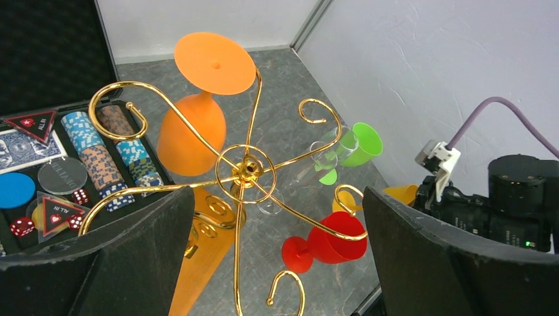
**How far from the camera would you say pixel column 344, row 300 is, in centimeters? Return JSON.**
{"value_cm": 59.4}

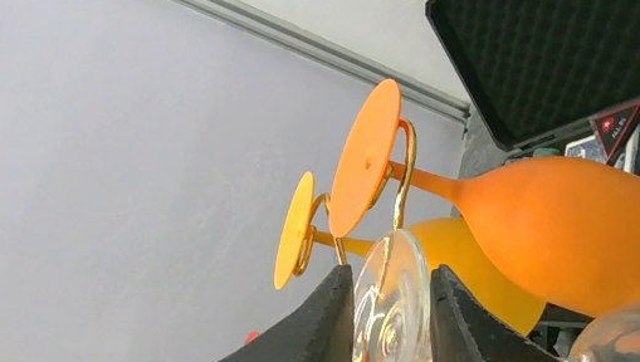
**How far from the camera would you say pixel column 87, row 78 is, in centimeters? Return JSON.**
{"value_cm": 80.1}

